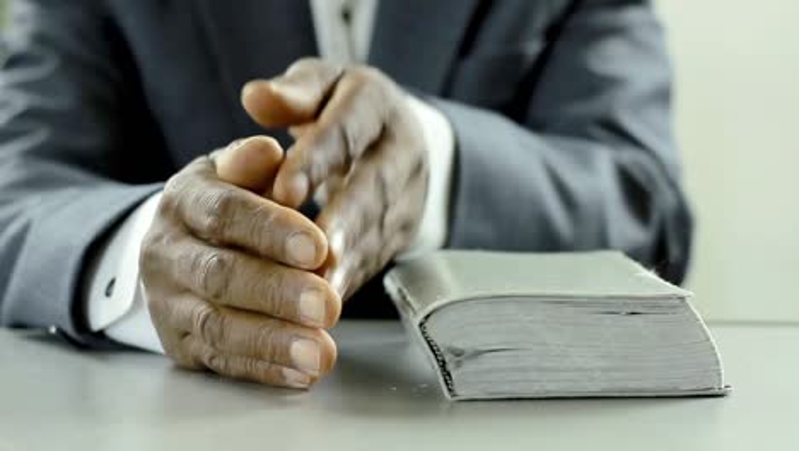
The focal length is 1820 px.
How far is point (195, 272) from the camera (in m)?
0.872
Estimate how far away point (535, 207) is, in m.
1.200
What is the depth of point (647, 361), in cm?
80.8
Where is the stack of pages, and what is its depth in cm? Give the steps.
Position in the image: (555, 327)
Edge pixels: (395, 303), (716, 351)
Apparent size = √((716 - 395)² + (351 - 303)²) = 325 px
True size ≈ 14.5 cm
Distance = focal length · true size / apparent size = 1820 · 14.5 / 325 = 81.2 cm
